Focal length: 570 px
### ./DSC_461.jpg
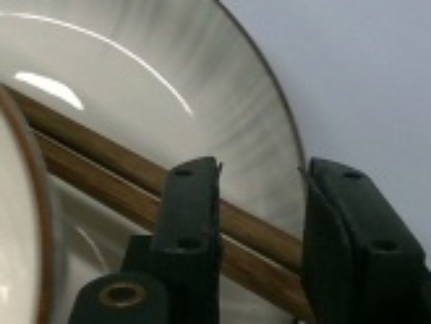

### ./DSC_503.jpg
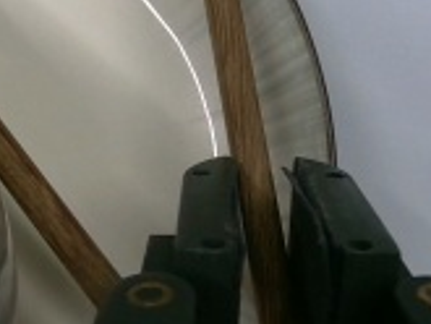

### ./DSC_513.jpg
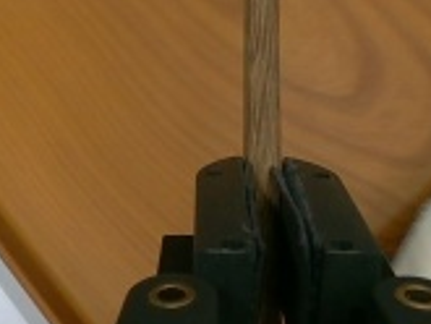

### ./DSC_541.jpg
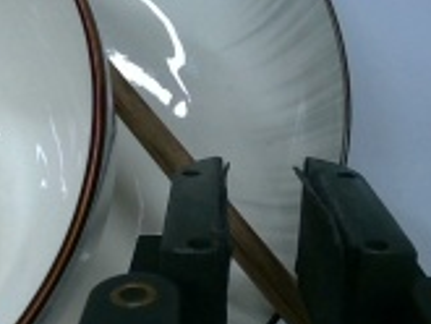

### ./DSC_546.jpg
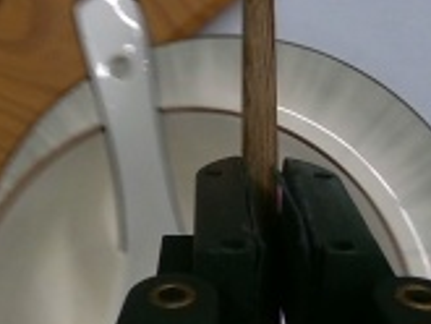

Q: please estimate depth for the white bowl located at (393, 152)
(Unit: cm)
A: 22.2
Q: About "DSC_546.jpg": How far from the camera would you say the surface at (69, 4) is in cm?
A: 24.6
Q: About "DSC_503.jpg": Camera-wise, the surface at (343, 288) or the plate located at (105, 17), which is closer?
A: surface at (343, 288)
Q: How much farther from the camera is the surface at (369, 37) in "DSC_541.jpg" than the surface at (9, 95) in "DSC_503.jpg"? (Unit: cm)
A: 4.9
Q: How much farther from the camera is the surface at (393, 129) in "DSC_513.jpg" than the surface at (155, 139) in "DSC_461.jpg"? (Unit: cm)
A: 2.8
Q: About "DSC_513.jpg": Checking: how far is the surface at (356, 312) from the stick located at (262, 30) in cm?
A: 6.2
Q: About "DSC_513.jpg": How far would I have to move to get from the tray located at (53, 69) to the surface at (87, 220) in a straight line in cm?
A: 5.8
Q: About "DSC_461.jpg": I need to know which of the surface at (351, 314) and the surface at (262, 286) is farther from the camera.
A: surface at (262, 286)
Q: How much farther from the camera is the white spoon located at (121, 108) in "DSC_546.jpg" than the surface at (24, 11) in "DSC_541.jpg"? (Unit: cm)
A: 2.4
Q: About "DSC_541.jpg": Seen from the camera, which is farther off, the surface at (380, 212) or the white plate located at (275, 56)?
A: white plate located at (275, 56)
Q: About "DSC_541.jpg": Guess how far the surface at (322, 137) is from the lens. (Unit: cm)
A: 14.4
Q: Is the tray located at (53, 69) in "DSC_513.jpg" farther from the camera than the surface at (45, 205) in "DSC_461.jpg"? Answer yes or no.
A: Yes.
